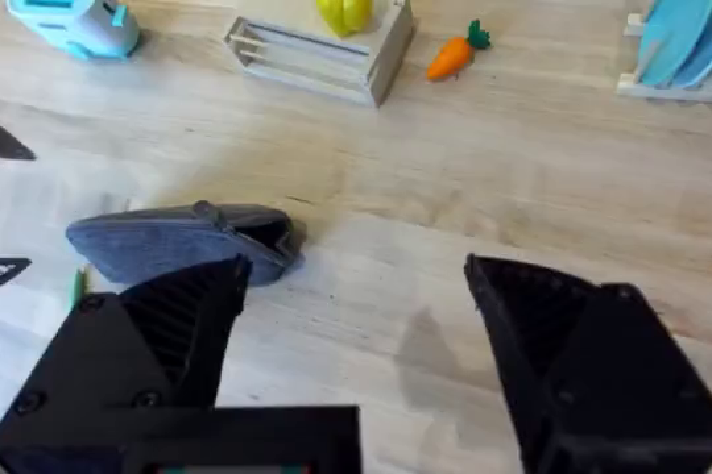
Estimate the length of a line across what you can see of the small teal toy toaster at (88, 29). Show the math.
Real size ~ 13.1 cm
Endpoints: (32, 29), (139, 29)
Size in pixels = 139 - 32 = 107 px
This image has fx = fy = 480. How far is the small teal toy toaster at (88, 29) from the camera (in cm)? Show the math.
Depth = focal length * real size / size in pixels = 480 * 13.1 / 107 = 58.8 cm
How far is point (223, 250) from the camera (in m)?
0.46
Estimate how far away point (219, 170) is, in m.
0.57
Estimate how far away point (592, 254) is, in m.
0.45
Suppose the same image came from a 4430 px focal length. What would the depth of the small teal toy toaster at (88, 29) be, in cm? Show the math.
Depth = focal length * real size / size in pixels = 4430 * 13.1 / 107 = 542.4 cm
